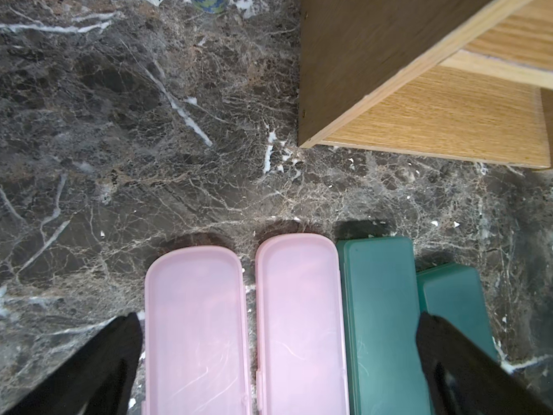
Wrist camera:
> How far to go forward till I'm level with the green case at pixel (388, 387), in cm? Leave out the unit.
6.9
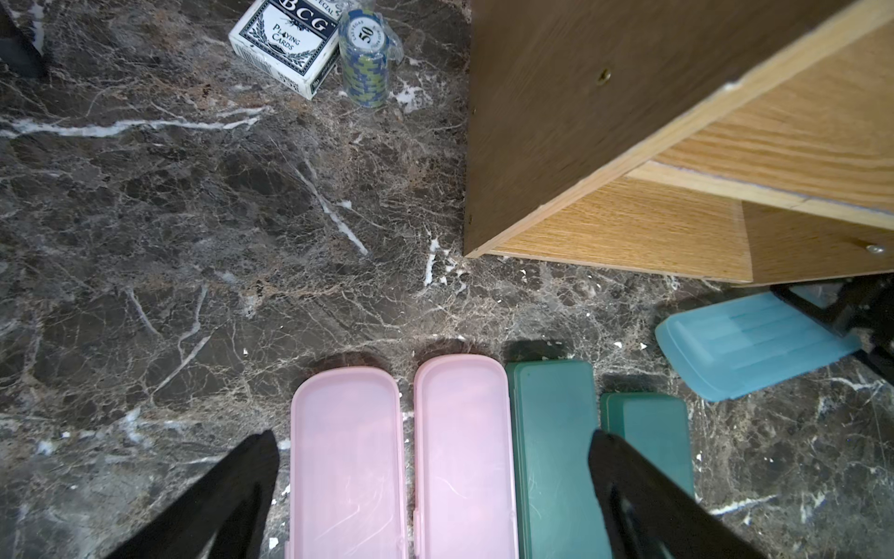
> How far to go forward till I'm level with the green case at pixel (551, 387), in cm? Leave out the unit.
12.2
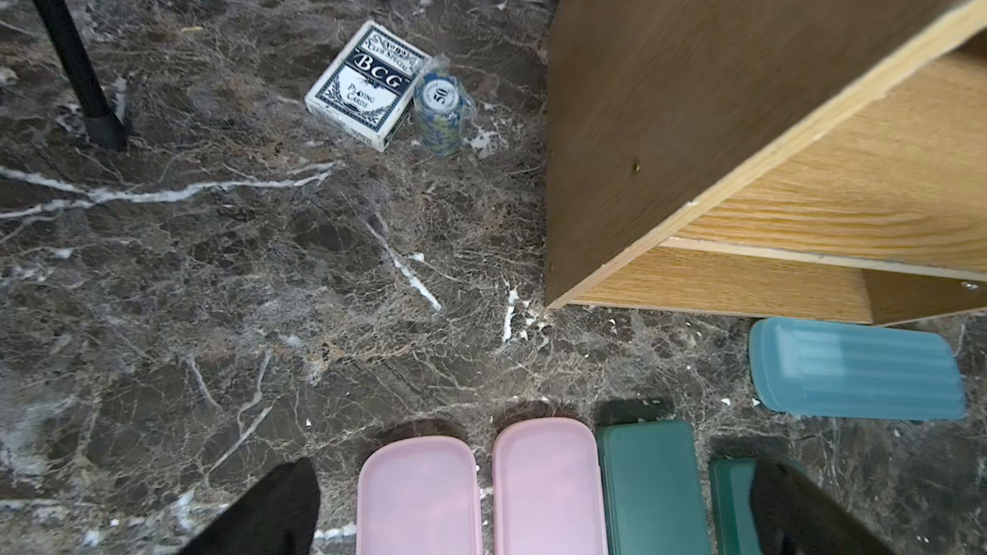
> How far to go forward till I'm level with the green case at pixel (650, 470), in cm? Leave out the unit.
14.3
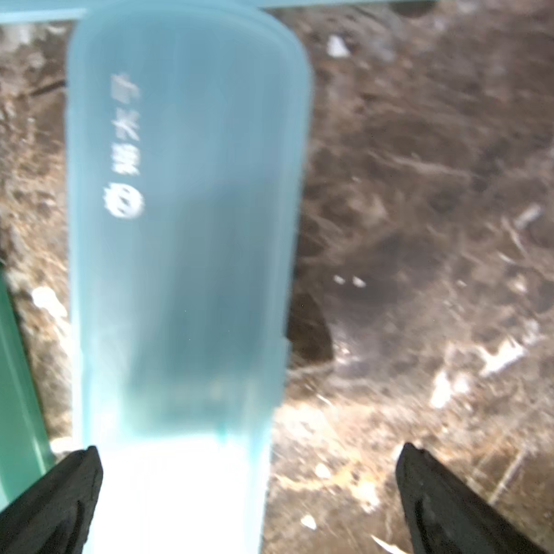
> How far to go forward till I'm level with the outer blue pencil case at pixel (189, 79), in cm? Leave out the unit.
6.4
